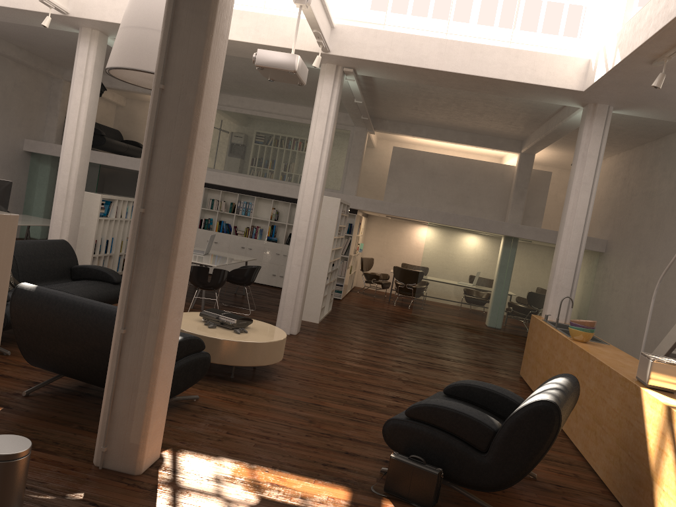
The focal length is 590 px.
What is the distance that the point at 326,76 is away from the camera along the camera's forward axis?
10585 mm

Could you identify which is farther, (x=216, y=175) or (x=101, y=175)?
(x=101, y=175)

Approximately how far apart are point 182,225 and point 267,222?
1279 centimetres

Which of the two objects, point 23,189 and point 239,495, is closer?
point 239,495

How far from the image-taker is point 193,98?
4426 millimetres

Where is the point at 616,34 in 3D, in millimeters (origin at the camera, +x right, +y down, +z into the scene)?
(3896, -3064, 8196)

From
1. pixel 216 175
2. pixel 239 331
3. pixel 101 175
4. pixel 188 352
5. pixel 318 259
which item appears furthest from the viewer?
pixel 101 175

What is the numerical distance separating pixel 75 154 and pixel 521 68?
27.3 feet

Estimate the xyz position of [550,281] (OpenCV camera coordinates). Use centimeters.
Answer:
(382, 50, 1054)

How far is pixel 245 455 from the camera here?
5333 mm

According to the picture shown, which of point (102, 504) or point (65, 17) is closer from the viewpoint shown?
point (102, 504)

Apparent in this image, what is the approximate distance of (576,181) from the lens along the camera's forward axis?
33.4ft

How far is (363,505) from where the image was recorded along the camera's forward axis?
4779 mm

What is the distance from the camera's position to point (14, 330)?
5.61m

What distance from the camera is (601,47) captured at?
9.27m

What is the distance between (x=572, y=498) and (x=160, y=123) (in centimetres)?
509

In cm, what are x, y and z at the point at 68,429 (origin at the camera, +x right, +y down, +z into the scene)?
(-239, 157, 521)

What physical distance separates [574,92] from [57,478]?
29.8ft

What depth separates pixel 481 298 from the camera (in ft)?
53.2

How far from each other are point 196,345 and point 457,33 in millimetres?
7666

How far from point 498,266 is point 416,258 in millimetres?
4964

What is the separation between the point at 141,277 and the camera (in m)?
4.53

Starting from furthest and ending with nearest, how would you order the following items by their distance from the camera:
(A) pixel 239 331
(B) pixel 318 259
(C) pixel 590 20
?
1. (B) pixel 318 259
2. (C) pixel 590 20
3. (A) pixel 239 331
